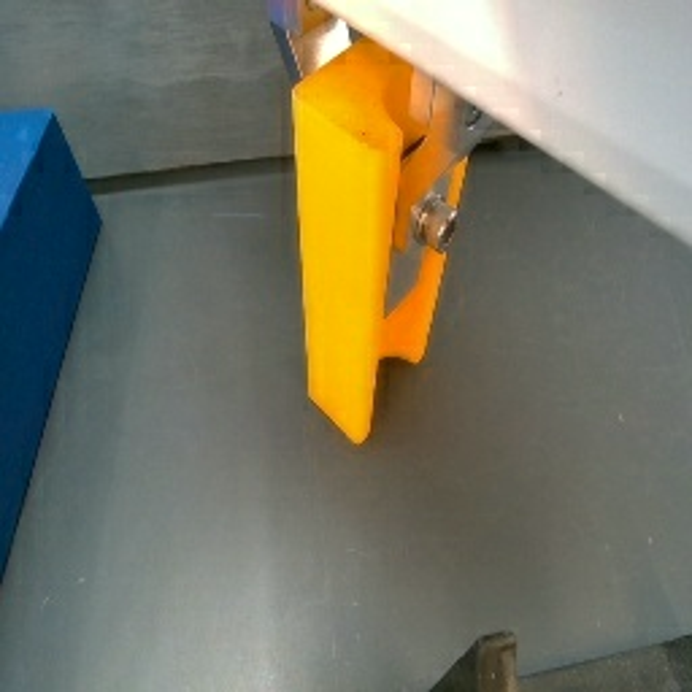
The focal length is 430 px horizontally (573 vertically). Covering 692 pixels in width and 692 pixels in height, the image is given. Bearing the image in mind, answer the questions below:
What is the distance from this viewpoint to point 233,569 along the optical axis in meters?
0.146

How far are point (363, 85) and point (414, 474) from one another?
0.105 m

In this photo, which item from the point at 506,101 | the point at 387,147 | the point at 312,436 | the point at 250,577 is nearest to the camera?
the point at 506,101

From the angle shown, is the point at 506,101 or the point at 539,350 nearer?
the point at 506,101

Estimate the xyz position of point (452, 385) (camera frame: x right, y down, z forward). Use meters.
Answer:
(0.049, 0.012, 0.180)

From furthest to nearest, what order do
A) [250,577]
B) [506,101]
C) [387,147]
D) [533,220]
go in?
[533,220]
[250,577]
[387,147]
[506,101]

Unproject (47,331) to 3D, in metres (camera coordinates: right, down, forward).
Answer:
(-0.125, -0.006, 0.180)

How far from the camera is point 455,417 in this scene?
173 mm

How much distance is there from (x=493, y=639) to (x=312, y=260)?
9.1 centimetres

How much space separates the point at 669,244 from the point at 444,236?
18.0cm

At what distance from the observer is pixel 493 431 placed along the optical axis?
170 mm

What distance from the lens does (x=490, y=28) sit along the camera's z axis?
6.6cm

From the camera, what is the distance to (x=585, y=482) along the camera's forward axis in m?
0.159

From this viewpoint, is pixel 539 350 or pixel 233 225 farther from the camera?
pixel 233 225

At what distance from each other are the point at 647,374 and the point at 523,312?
5.4 cm

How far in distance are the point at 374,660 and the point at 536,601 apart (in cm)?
5.6

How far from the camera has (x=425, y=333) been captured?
6.87 inches

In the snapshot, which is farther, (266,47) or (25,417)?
(266,47)

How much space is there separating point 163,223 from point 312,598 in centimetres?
17.1

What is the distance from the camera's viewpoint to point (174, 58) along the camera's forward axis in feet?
0.764

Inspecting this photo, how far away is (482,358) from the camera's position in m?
0.187

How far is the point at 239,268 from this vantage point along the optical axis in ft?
0.706

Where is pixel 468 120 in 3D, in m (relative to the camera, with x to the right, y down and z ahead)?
(0.032, -0.041, 0.101)
